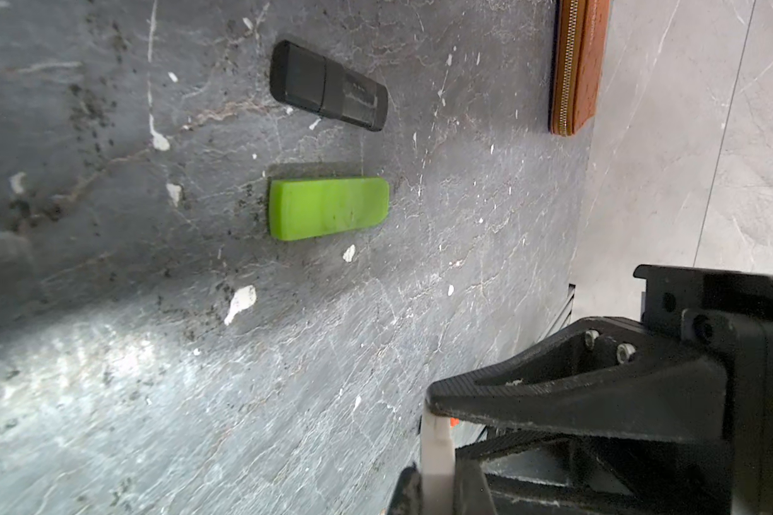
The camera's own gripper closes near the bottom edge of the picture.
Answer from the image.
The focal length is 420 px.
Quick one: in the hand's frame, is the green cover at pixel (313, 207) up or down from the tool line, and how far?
The up/down move of the end effector in its own frame that lines it up with the green cover at pixel (313, 207) is 37 millimeters up.
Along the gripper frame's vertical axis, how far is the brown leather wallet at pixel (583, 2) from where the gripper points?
The TCP, moving up or down in gripper coordinates to center on the brown leather wallet at pixel (583, 2), needs to go 105 millimeters up.
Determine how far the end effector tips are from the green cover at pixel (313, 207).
Around 91 millimeters to the green cover at pixel (313, 207).
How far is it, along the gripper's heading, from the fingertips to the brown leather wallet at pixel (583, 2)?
Around 342 millimeters forward.
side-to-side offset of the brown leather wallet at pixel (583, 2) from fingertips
Best guess: 120 millimeters to the right.
